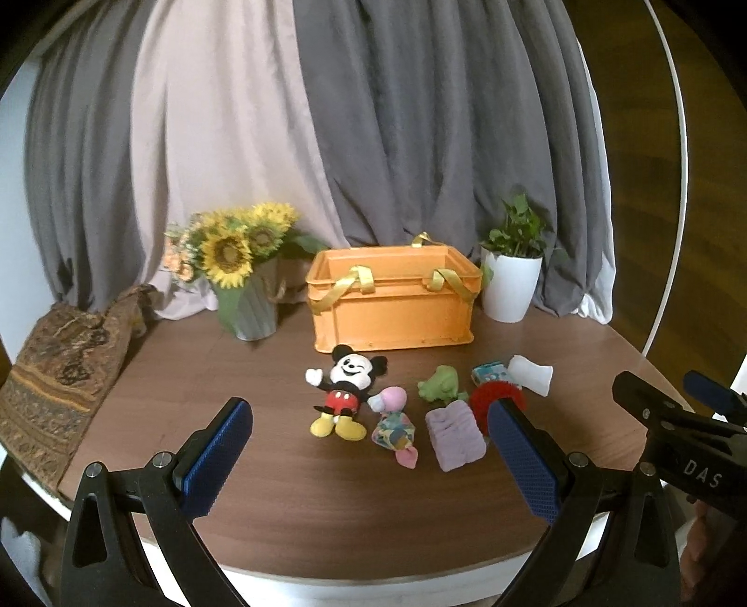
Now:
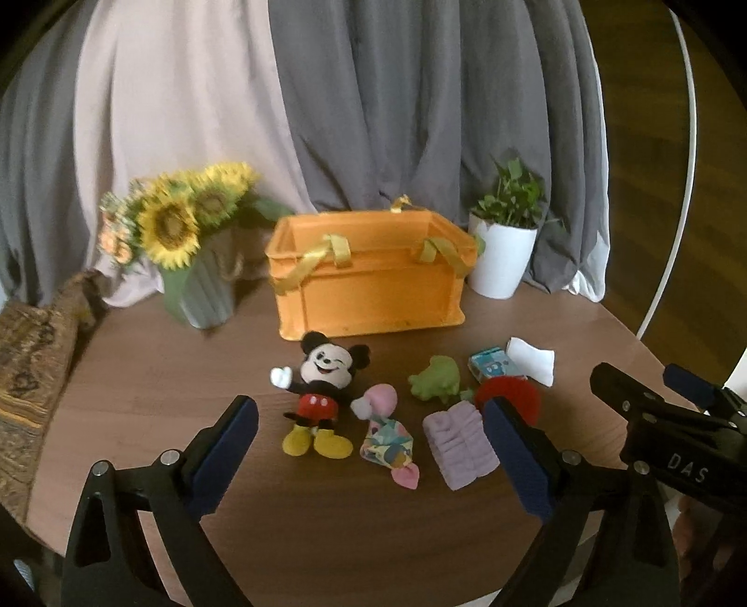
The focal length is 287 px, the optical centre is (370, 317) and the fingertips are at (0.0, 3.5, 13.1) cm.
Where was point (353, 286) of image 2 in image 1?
[376, 309]
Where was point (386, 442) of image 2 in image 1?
[392, 427]
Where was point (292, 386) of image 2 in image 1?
[322, 384]
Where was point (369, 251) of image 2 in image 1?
[389, 280]
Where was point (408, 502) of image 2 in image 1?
[408, 479]
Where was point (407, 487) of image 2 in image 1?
[407, 467]
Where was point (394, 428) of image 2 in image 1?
[399, 417]
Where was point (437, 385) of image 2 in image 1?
[439, 388]
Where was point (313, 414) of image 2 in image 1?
[336, 405]
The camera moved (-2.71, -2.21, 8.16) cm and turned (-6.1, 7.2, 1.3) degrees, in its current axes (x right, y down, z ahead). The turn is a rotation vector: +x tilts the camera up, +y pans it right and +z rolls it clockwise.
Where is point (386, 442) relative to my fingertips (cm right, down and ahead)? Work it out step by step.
Match in image 1: (392, 427)
Lens distortion: small
Corrected for the turn = (392, 427) rotated by (6.1, -7.2, -1.3) degrees = (358, 393)
Disparity in y = 393 - 442 = -49 px
Pixels from centre = 393 - 317 = 76 px
Depth = (focal length * move down - pixels from centre * move ahead) / disparity = (287 * (-2.21) - 76 * 8.16) / (-49) = (-634.27 - 620.16) / (-49) = -1254.43 / (-49) = 25.6 cm
Right of the camera: about 1.6 cm
Down from the camera: about 12.0 cm
From the fingertips = (right, down, depth) - fingertips = (1.6, 12.0, 25.6) - (0.0, 3.5, 13.1) = (1.6, 8.5, 12.5) cm
Between the fingers? no
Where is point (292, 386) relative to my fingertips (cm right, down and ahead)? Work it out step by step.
Match in image 1: (322, 384)
Lens distortion: small
Corrected for the turn = (322, 384) rotated by (6.1, -7.2, -1.3) degrees = (286, 355)
Disparity in y = 355 - 386 = -31 px
Pixels from centre = 355 - 317 = 38 px
Depth = (focal length * move down - pixels from centre * move ahead) / disparity = (287 * (-2.21) - 38 * 8.16) / (-31) = (-634.27 - 310.08) / (-31) = -944.35 / (-31) = 30.5 cm
Right of the camera: about -8.6 cm
Down from the camera: about 7.7 cm
From the fingertips = (right, down, depth) - fingertips = (-8.6, 7.7, 30.5) - (0.0, 3.5, 13.1) = (-8.6, 4.2, 17.4) cm
Between the fingers? no
